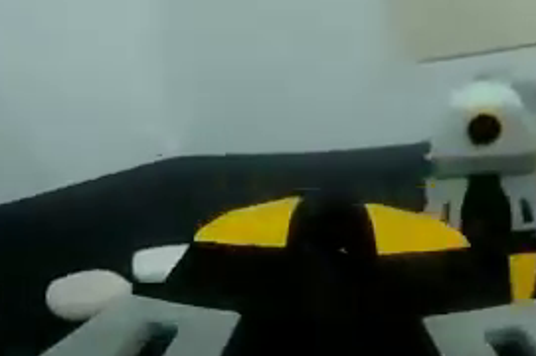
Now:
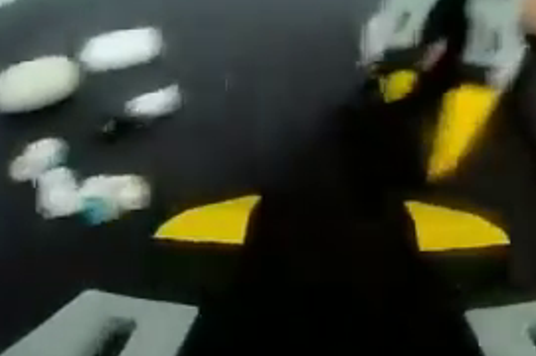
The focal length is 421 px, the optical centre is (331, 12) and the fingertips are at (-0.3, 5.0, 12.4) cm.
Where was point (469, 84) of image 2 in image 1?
[521, 250]
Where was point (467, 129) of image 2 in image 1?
[532, 284]
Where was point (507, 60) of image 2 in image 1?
out of view
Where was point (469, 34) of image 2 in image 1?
[511, 213]
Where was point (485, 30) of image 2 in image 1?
[516, 203]
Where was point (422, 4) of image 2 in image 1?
[457, 194]
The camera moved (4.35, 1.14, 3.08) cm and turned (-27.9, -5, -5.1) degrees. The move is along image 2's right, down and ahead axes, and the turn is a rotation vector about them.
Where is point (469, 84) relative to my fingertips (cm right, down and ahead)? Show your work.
In image 1: (521, 250)
Lens distortion: too large to triangulate
Estimated depth ~ 20.9 cm
Right of the camera ~ 7.2 cm
Down from the camera ~ 3.8 cm
From the fingertips = (right, down, depth) - fingertips = (7.2, 3.8, 20.9) - (-0.3, 5.0, 12.4) = (7.5, -1.2, 8.5) cm
Would closing now pinch that exact spot? no
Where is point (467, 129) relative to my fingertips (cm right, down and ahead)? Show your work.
In image 1: (532, 284)
Lens distortion: too large to triangulate
Estimated depth ~ 18.4 cm
Right of the camera ~ 6.4 cm
Down from the camera ~ 5.5 cm
From the fingertips = (right, down, depth) - fingertips = (6.4, 5.5, 18.4) - (-0.3, 5.0, 12.4) = (6.7, 0.5, 6.0) cm
Would closing now pinch that exact spot? no
